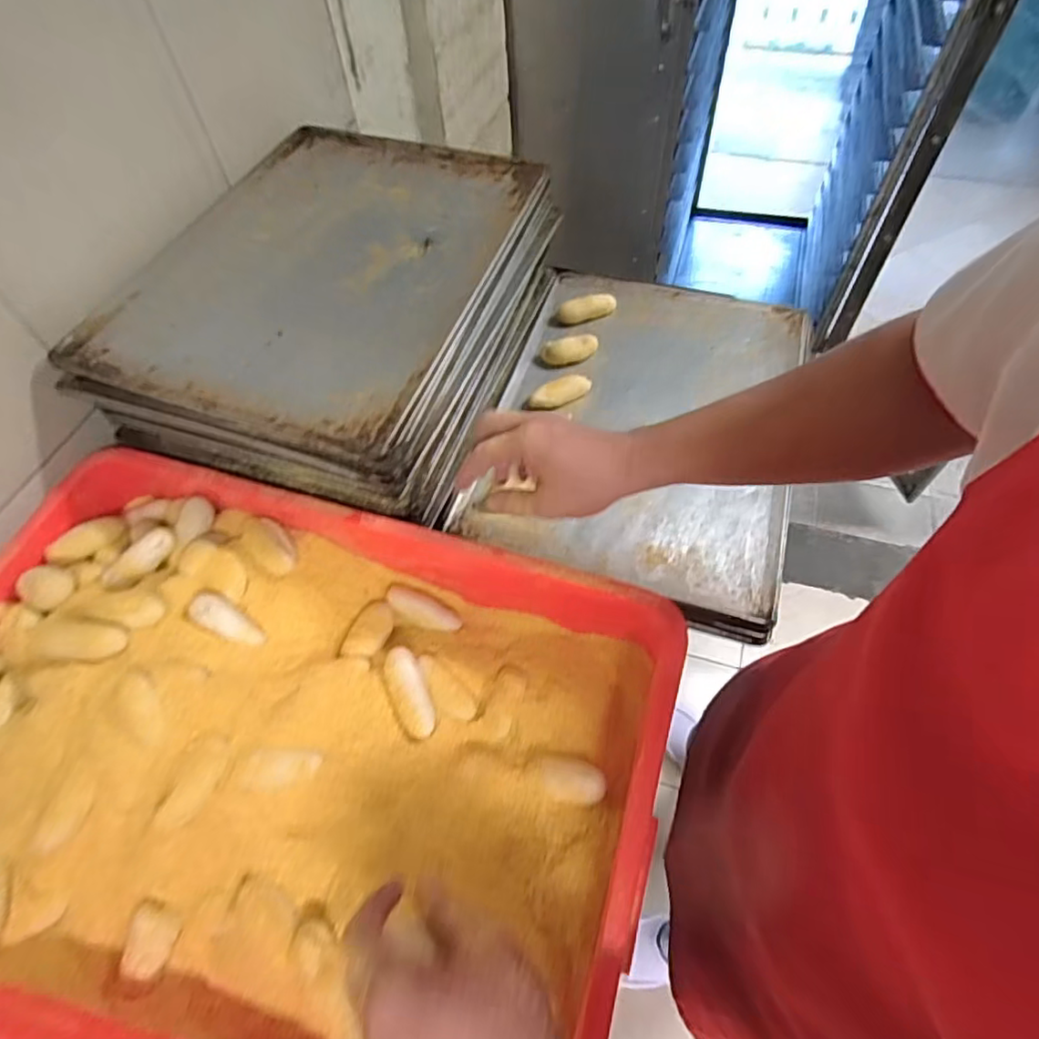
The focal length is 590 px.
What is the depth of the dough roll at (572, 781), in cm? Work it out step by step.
Opposite edges: (540, 775), (606, 788)
Real size ~ 5.2 cm
Size in pixels = sqrt((606 - 540)**2 + (788 - 775)**2) = 67 px
Distance = focal length * real size / size in pixels = 590 * 5.2 / 67 = 45.8 cm
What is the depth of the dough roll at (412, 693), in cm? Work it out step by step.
Opposite edges: (393, 647), (423, 740)
Real size ~ 8.4 cm
Size in pixels = sqrt((423 - 393)**2 + (740 - 647)**2) = 98 px
Distance = focal length * real size / size in pixels = 590 * 8.4 / 98 = 50.6 cm
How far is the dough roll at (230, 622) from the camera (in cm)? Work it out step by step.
Opposite edges: (191, 602), (264, 638)
Real size ~ 7.2 cm
Size in pixels = sqrt((264 - 191)**2 + (638 - 602)**2) = 81 px
Distance = focal length * real size / size in pixels = 590 * 7.2 / 81 = 52.4 cm
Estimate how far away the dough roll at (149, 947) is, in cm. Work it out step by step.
Opposite edges: (163, 906), (133, 981)
Real size ~ 5.7 cm
Size in pixels = sqrt((163 - 133)**2 + (981 - 906)**2) = 81 px
Distance = focal length * real size / size in pixels = 590 * 5.7 / 81 = 41.5 cm
